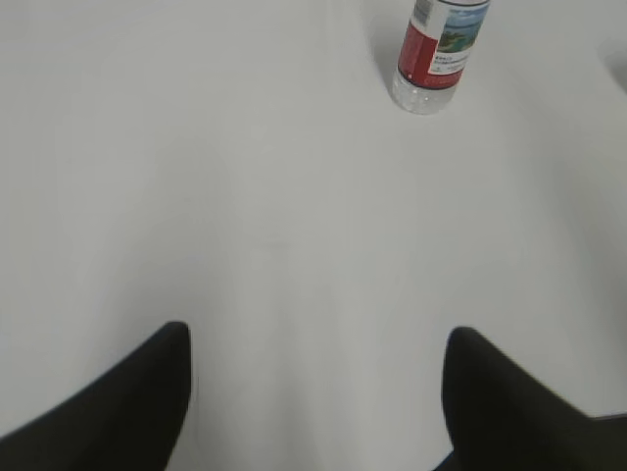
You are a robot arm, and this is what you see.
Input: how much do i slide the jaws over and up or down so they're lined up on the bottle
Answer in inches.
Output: You point straight at the bottle after moving 4.1 in right and 3.1 in up.
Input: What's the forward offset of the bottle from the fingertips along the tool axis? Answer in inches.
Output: Counting only the direction the gripper points, the bottle is ahead of the jaw tips by 13.2 in.
